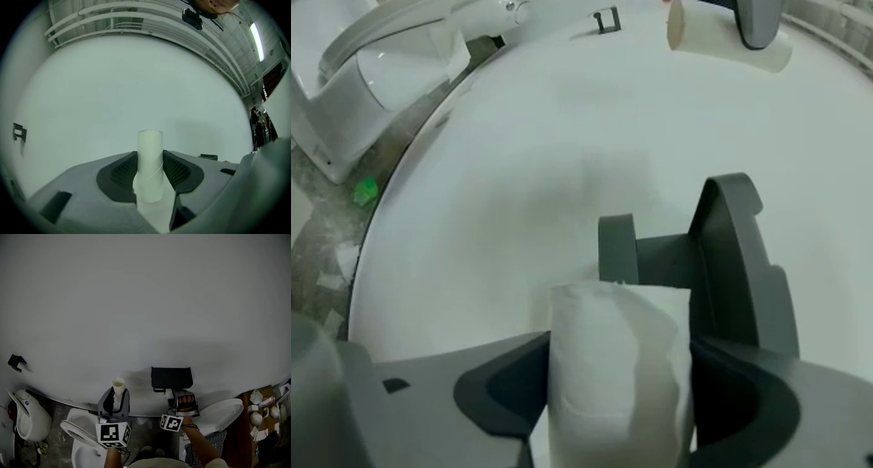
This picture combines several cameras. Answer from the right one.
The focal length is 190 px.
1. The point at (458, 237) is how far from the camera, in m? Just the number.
0.29
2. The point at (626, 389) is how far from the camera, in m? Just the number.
0.06
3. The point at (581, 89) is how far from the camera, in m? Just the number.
0.35
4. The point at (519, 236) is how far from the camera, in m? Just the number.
0.24
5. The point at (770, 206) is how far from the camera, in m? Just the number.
0.14
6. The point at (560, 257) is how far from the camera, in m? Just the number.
0.21
